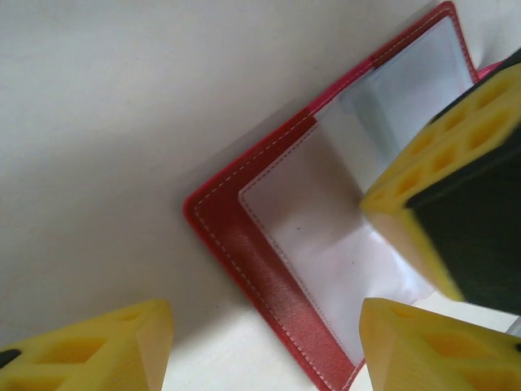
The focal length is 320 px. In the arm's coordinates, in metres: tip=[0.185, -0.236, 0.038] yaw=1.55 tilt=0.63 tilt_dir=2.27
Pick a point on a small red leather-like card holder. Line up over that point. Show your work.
Small red leather-like card holder: pixel (278, 216)
Spot straight below the gripper: (234, 290)
Gap right in the image ≈ 0.017 m
Gap up in the image ≈ 0.025 m
Image right, in the arm's axes = (cos(yaw), sin(yaw)) = (cos(1.55), sin(1.55)) = (0.021, 1.000)
Image up, in the arm's axes = (-sin(yaw), cos(yaw)) = (-1.000, 0.021)
Move = gap right · image right + gap up · image up = 0.017 · (0.021, 1.000) + 0.025 · (-1.000, 0.021) = (-0.025, 0.018) m
Target = tip + move = (0.185, -0.236) + (-0.025, 0.018) = (0.160, -0.218) m
Length of the move = √((-0.025)² + 0.018²) = 0.031 m
Lined up before moving (within 0.02 m)? 0.031 ≥ 0.02, so no
